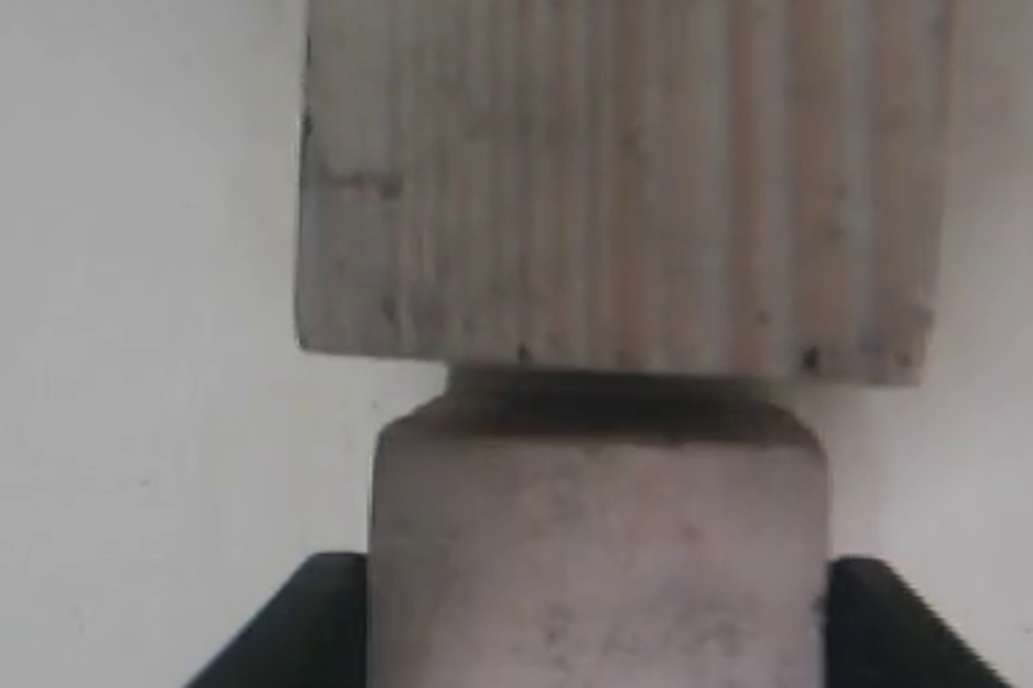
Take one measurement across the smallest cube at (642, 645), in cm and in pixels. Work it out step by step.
Actual span: about 3.4 cm
Edges: (371, 638), (822, 650)
Span in pixels = sqrt((822 - 371)^2 + (650 - 638)^2) = 451 px
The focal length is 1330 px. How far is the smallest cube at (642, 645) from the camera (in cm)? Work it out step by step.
Depth = focal length * actual span / span in pixels = 1330 * 3.4 / 451 = 10.0 cm
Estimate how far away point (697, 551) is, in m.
0.100
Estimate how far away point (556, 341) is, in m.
0.098
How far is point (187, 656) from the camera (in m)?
0.154
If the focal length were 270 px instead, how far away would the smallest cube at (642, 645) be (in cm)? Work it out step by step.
Depth = focal length * actual span / span in pixels = 270 * 3.4 / 451 = 2.0 cm
